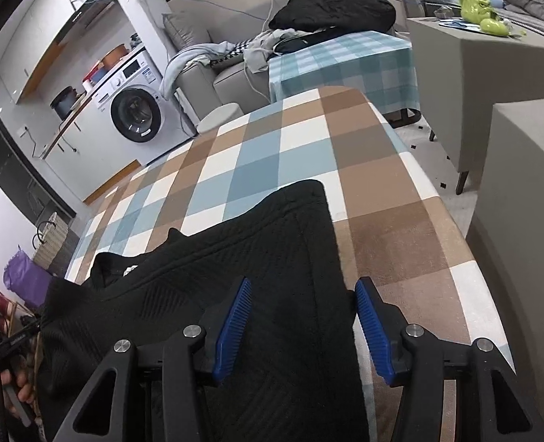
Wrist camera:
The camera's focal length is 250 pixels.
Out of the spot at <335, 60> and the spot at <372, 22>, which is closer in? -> spot at <335, 60>
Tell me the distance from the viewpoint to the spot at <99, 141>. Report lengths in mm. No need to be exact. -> 2046
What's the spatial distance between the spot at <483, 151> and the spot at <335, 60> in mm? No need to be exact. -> 704
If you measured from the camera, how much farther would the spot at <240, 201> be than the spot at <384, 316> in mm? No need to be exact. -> 212
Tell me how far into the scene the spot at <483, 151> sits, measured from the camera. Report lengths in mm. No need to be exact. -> 481
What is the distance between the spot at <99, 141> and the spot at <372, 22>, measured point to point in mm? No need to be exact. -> 2606
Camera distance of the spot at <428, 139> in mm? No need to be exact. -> 839
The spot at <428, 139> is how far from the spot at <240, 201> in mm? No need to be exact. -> 916
